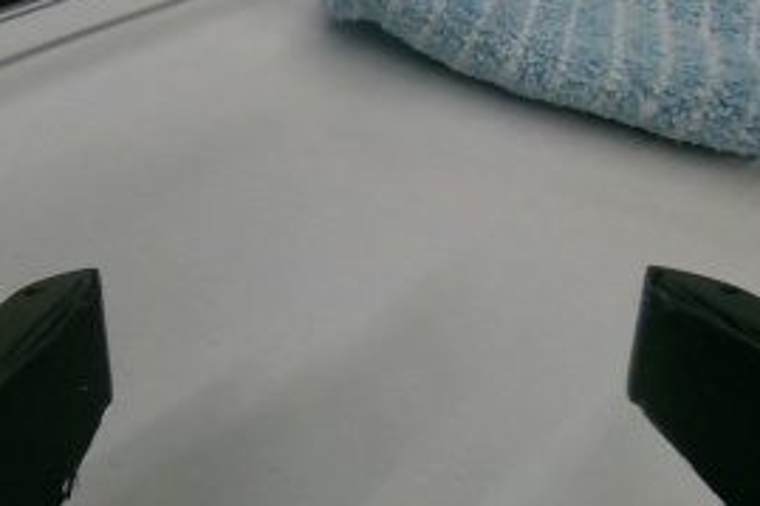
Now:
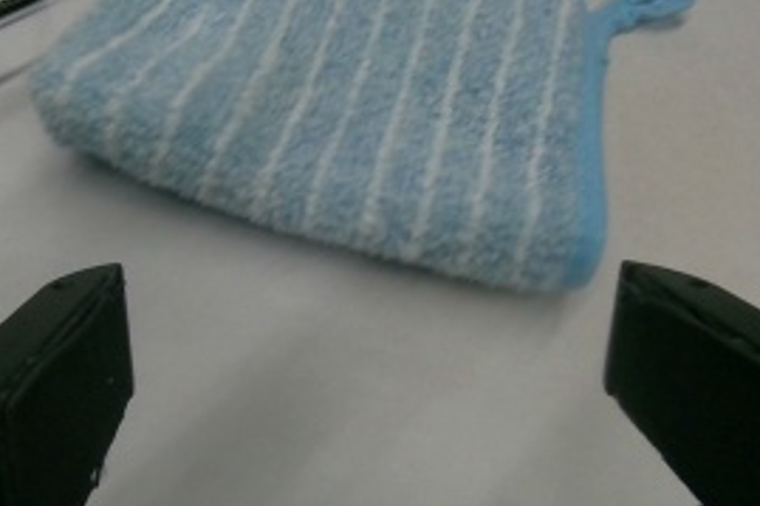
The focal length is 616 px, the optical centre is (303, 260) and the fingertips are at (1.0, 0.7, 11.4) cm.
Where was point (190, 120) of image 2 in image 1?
out of view
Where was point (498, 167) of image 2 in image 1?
[721, 45]
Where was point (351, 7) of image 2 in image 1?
out of view
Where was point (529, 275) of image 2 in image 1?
[757, 131]
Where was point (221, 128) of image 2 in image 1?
out of view
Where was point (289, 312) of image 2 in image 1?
[522, 170]
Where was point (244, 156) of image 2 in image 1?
[505, 20]
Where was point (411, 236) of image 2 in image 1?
[651, 92]
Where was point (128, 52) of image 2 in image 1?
out of view
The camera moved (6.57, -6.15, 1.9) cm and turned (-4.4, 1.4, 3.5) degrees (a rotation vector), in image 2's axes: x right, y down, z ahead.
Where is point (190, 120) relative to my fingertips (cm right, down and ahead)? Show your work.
Match in image 1: out of view, so can't triangulate
Depth by eye ≈ 15.6 cm
Right of the camera = (x - centre x) · depth / focal length = (190 - 303) · 15.6 / 616 = -2.9 cm
Down from the camera = (y - centre y) · depth / focal length = (120 - 260) · 15.6 / 616 = -3.5 cm
From the fingertips = (right, down, depth) - fingertips = (-2.9, -3.5, 15.6) - (1.0, 0.7, 11.4) = (-3.9, -4.2, 4.2) cm
Is that point where the fingertips would close? no
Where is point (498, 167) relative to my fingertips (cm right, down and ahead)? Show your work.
Match in image 1: (721, 45)
Lens distortion: small
Corrected for the turn = (721, 45) rotated by (4.4, -1.4, -3.5) degrees = (697, -31)
Shift in x = 697 - 498 = 199 px
Pixels from centre = 697 - 303 = 394 px
Depth = (focal length · move right - pixels from centre · move ahead) / shift = (616 · 6.57 - 394 · 1.9) / 199 = (4047.12 - 748.6) / 199 = 3298.52 / 199 = 16.6 cm
Right of the camera = (x - centre x) · depth / focal length = (498 - 303) · 16.6 / 616 = 5.3 cm
Down from the camera = (y - centre y) · depth / focal length = (167 - 260) · 16.6 / 616 = -2.5 cm
From the fingertips = (right, down, depth) - fingertips = (5.3, -2.5, 16.6) - (1.0, 0.7, 11.4) = (4.3, -3.2, 5.2) cm
Is that point where the fingertips would close? no
